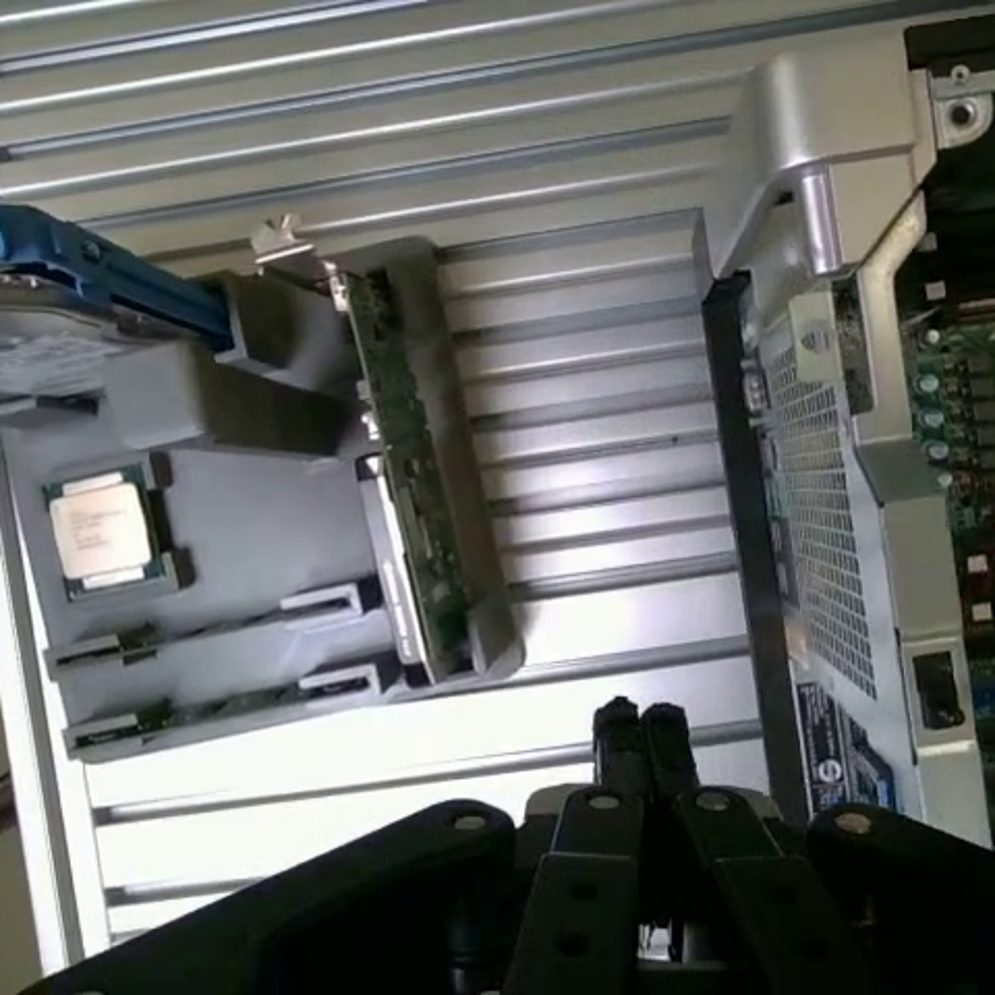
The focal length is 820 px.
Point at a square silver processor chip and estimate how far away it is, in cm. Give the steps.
Position in the image: (98, 513)
Opposite edges: (90, 480), (114, 585)
Apparent size = √((114 − 90)² + (585 − 480)²) = 108 px
Physical size ≈ 4.9 cm
Depth = focal length × physical size ÷ apparent size = 820 × 4.9 ÷ 108 = 37.2 cm
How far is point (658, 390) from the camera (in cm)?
37.1
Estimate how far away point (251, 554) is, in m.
0.37
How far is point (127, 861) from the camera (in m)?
0.39
